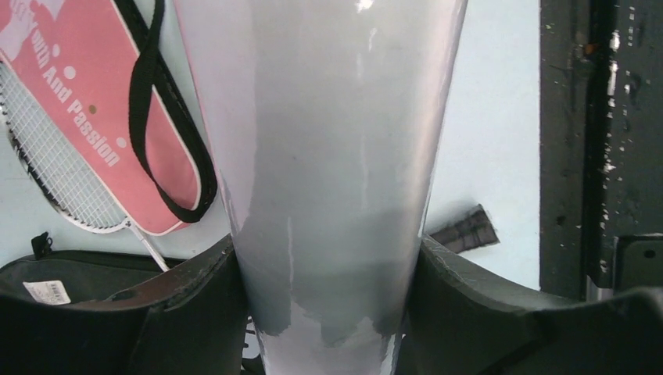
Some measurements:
<question>Compute the depth of the surface at <80, 33> in camera coordinates. Answer in cm.</question>
<answer>30.3 cm.</answer>
<question>Compute the depth of the surface at <331, 112> in camera coordinates. Answer in cm.</question>
<answer>6.1 cm.</answer>
<question>Compute the depth of the surface at <304, 278> in camera coordinates. Answer in cm.</question>
<answer>8.6 cm.</answer>
<question>Compute the depth of the surface at <291, 108> in camera coordinates. Answer in cm.</question>
<answer>6.2 cm.</answer>
<question>Compute the depth of the surface at <193, 205> in camera coordinates. Answer in cm.</question>
<answer>31.3 cm.</answer>
<question>Compute the depth of the surface at <332, 300> in camera coordinates. Answer in cm.</question>
<answer>9.0 cm.</answer>
<question>I'd like the distance from the camera to the surface at <624, 304>. Answer in cm.</question>
<answer>3.9 cm.</answer>
